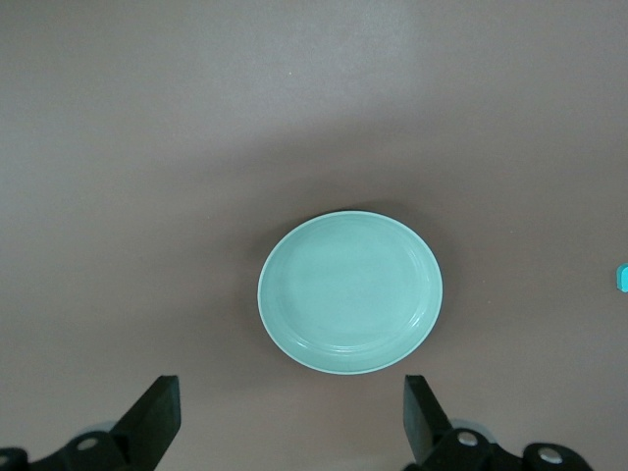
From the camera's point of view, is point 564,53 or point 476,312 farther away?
point 476,312
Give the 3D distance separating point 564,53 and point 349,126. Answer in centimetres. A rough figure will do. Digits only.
21
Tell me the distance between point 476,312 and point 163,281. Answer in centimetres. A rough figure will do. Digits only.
36
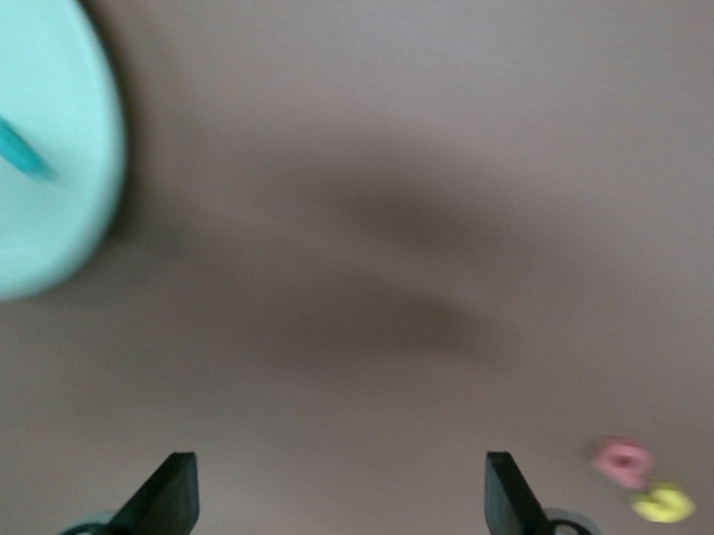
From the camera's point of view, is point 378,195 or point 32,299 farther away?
point 32,299
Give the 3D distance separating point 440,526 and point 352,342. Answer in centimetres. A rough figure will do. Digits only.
15
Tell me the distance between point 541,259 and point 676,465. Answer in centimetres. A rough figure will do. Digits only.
17
